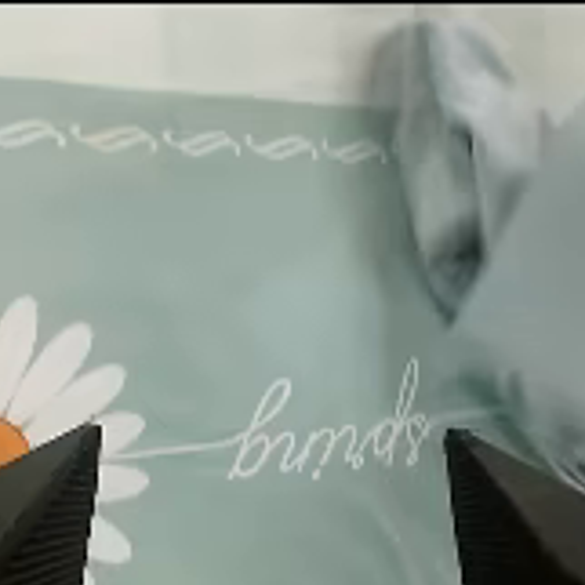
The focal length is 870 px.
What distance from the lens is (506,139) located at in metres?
0.42

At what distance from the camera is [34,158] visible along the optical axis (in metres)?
0.31

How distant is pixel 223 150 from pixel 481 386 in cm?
16.1

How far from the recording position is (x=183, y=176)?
337mm

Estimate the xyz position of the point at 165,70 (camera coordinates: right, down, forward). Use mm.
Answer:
(-49, -85, 336)

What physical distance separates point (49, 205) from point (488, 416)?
0.711 ft

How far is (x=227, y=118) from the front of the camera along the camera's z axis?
0.35 m

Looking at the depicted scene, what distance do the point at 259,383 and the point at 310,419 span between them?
0.091ft

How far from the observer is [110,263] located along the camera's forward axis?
0.32 metres

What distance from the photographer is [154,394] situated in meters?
0.32

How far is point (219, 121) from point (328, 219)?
0.06 meters

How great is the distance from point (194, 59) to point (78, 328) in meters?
0.11

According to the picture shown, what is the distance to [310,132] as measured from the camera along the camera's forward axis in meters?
0.37

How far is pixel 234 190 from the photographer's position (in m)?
0.35

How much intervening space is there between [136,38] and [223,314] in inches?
4.30

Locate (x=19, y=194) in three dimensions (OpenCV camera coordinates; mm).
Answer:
(-95, -34, 306)

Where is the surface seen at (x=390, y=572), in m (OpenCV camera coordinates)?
(0.042, 0.119, 0.368)

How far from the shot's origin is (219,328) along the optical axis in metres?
0.34
